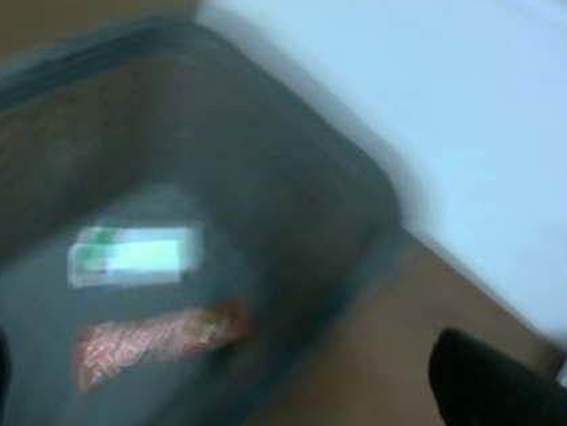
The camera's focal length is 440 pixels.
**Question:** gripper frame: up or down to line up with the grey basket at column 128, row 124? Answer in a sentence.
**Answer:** In gripper coordinates, pointing straight at the grey basket at column 128, row 124 requires the gripper to move down.

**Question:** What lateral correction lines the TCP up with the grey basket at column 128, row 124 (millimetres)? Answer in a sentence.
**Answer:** Taken left-right from the claw, the grey basket at column 128, row 124 is located 93 millimetres left.

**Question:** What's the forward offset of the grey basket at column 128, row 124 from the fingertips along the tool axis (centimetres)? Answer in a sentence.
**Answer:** Along the gripper's pointing direction, the grey basket at column 128, row 124 lies ahead of the fingertips by 36.2 centimetres.

